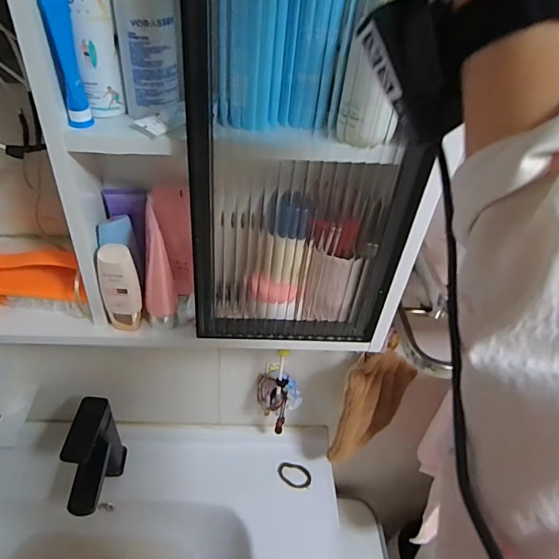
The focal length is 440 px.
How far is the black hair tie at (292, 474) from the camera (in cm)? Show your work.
Opposite edges: (278, 475), (311, 475)
Actual span ≈ 5.9 cm
Span in the image = 311 - 278 = 33 px
Distance = focal length * actual span / span in the image = 440 * 5.9 / 33 = 78.7 cm
